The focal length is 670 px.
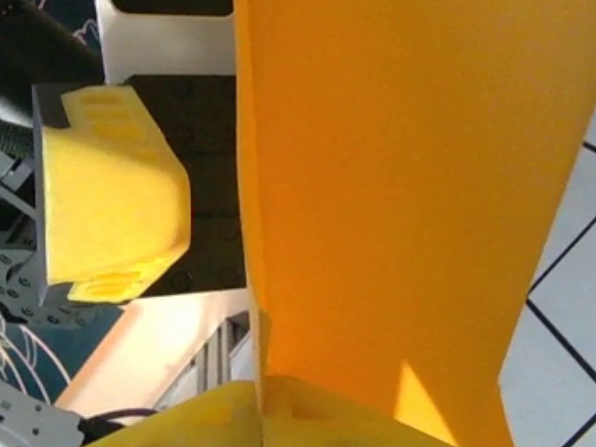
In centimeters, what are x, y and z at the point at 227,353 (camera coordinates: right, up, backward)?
(-8.4, -15.0, -78.7)

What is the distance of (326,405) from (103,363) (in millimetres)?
834

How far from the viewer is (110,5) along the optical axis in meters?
0.18

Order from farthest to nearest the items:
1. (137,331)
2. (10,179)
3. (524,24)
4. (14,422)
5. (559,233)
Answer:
1. (137,331)
2. (14,422)
3. (559,233)
4. (10,179)
5. (524,24)

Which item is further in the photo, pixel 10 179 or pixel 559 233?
pixel 559 233

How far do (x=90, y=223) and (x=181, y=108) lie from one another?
0.247ft

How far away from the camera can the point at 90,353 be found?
0.85 m

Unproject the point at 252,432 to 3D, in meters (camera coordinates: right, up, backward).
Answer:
(-0.005, -0.023, -0.076)

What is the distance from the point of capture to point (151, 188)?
0.13 metres

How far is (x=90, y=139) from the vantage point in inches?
5.45

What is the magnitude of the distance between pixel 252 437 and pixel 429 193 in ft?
0.21

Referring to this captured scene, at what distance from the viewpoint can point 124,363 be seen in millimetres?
866

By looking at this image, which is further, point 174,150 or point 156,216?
point 174,150

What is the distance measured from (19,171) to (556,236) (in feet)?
1.06

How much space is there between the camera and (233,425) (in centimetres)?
7.7

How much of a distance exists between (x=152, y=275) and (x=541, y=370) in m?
0.30

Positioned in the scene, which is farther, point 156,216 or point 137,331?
point 137,331

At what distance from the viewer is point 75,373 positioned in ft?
2.83

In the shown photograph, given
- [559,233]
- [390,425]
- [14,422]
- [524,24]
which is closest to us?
[390,425]

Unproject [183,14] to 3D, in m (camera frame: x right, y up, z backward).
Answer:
(-0.034, 0.062, -0.191)

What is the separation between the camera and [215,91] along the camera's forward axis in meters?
0.20

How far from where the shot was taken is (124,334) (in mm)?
850

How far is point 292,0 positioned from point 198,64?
0.336 feet
